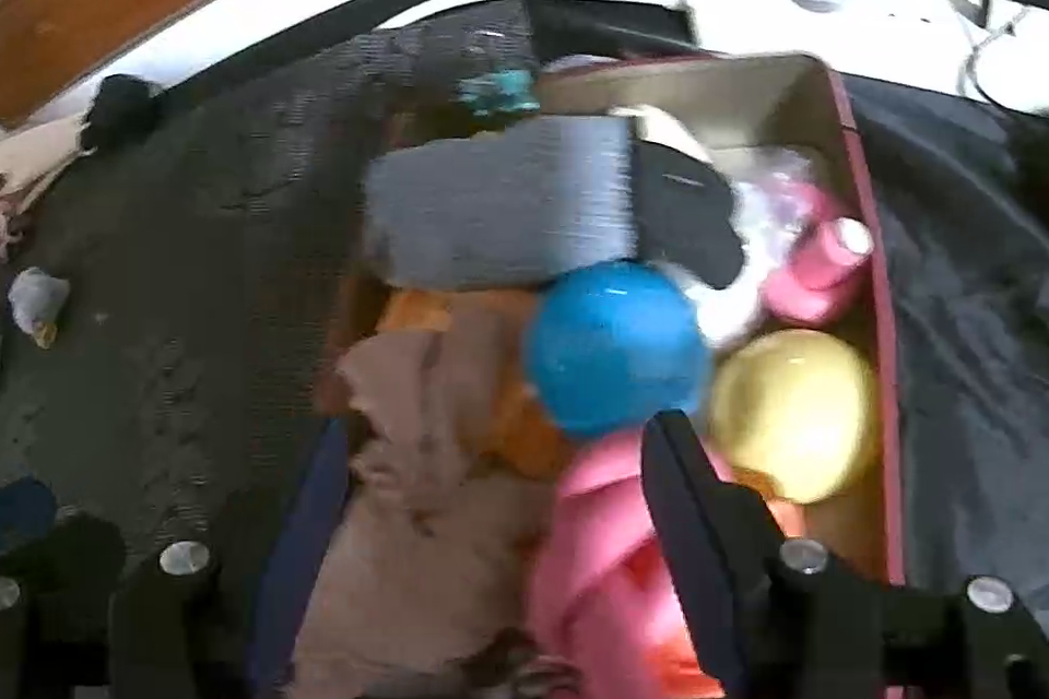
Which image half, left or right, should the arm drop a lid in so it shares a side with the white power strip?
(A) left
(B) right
(B)
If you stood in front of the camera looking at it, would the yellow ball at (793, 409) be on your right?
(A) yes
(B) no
(B)
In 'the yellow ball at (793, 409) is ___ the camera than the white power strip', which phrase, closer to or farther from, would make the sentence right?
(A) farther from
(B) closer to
(B)
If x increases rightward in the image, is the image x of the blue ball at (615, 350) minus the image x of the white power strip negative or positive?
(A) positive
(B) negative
(B)
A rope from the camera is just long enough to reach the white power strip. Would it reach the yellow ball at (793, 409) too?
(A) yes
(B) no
(A)
